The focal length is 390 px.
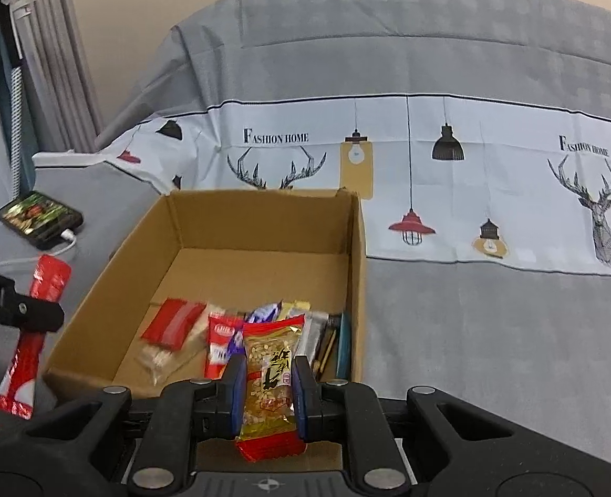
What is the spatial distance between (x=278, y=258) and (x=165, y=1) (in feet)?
2.600

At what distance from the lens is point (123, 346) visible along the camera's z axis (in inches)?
16.90

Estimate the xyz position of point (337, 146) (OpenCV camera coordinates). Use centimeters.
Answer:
(6.0, -18.7, 71.2)

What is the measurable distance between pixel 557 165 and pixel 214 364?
2.162 ft

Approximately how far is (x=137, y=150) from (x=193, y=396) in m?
0.640

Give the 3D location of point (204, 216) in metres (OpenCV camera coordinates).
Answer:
(-0.150, -0.048, 0.575)

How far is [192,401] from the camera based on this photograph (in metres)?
0.083

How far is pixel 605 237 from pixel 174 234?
0.740 m

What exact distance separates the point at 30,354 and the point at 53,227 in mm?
304

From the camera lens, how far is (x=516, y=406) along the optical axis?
37.1 cm

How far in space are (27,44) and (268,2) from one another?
56.8cm

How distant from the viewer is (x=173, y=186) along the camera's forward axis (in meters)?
0.623

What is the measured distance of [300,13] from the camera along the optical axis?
691 millimetres

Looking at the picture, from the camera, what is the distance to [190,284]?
53.7 cm

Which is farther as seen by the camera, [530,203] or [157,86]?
[157,86]

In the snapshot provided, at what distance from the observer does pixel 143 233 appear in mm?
492

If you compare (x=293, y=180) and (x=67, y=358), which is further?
(x=293, y=180)

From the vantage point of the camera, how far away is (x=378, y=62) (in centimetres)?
67.7

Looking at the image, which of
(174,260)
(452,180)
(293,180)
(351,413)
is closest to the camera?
(351,413)

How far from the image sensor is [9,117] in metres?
0.769

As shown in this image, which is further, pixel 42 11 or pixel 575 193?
pixel 42 11

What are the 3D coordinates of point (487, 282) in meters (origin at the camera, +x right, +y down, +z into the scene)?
(0.274, 0.047, 0.547)

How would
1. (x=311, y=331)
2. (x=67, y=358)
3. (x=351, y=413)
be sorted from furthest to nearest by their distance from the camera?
(x=311, y=331), (x=67, y=358), (x=351, y=413)
